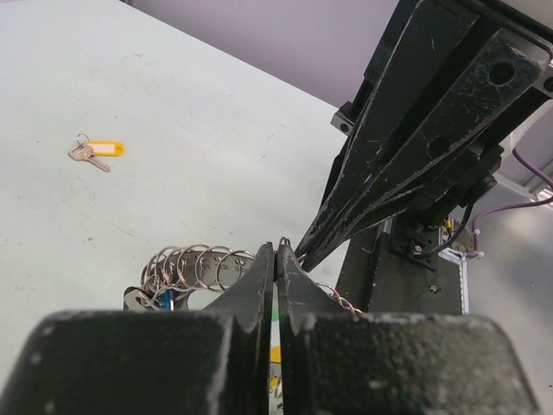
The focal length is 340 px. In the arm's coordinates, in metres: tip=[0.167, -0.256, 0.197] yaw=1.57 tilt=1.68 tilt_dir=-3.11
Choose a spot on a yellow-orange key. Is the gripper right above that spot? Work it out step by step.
Yellow-orange key: pixel (98, 151)
Where the gripper would land: (210, 391)
Offset right in the picture ~ -0.179 m
Offset up in the picture ~ 0.253 m
Picture right, in the arm's axes = (cos(yaw), sin(yaw)) = (cos(1.57), sin(1.57)) = (0.001, 1.000)
Picture up, in the arm's axes = (-sin(yaw), cos(yaw)) = (-1.000, 0.001)
Move = offset right * picture right + offset up * picture up = -0.179 * (0.001, 1.000) + 0.253 * (-1.000, 0.001) = (-0.253, -0.179) m
Target = tip + move = (0.167, -0.256) + (-0.253, -0.179) = (-0.086, -0.435) m
Distance to move = sqrt((-0.253)**2 + (-0.179)**2) = 0.310 m
Lined up (within 0.02 m)? 0.310 >= 0.02, so no
